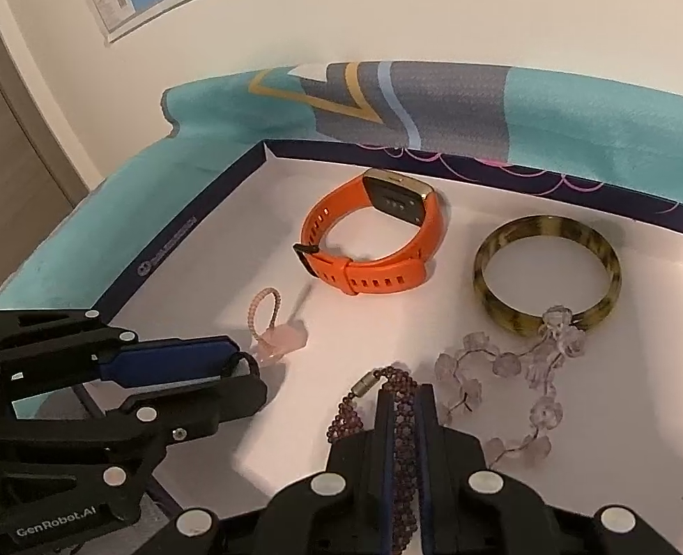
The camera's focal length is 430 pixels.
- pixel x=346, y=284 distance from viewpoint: 0.18 metres.
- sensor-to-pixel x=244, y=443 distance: 0.16 metres.
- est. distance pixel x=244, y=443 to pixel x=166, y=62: 0.50 metres.
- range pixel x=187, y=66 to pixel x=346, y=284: 0.42 metres.
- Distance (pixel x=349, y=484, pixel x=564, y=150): 0.21 metres.
